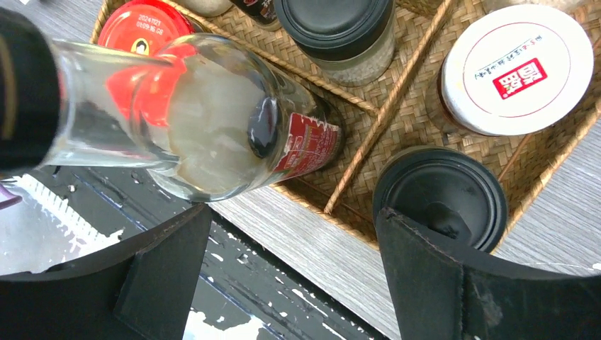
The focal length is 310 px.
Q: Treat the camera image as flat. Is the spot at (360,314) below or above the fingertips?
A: In the camera image, the spot at (360,314) is below the fingertips.
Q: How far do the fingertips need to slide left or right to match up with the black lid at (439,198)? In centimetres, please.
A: Close to 7.0 centimetres right.
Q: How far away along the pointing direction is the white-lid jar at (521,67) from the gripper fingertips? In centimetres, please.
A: Looks like 4.8 centimetres.
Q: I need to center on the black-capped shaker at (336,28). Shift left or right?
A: Right, judging by the image.
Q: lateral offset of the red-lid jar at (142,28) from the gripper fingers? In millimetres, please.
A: It comes to 77 millimetres left.
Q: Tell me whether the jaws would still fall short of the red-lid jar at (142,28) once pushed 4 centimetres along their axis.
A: Yes.
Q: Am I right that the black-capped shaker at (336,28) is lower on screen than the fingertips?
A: No.
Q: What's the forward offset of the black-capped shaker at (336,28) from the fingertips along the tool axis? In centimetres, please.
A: 7.3 centimetres along the approach axis.
